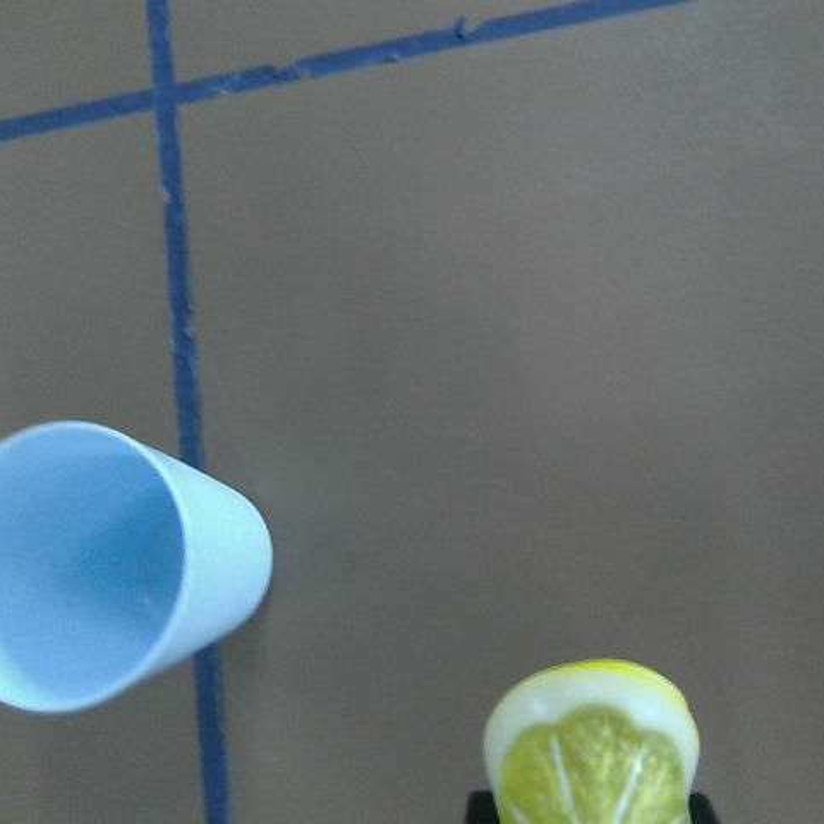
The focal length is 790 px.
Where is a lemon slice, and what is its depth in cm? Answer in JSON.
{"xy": [591, 742], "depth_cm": 12.8}
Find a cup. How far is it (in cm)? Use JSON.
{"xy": [117, 558], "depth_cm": 28.7}
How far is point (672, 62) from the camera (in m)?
0.317
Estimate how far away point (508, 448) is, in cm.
29.7
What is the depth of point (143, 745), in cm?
29.0
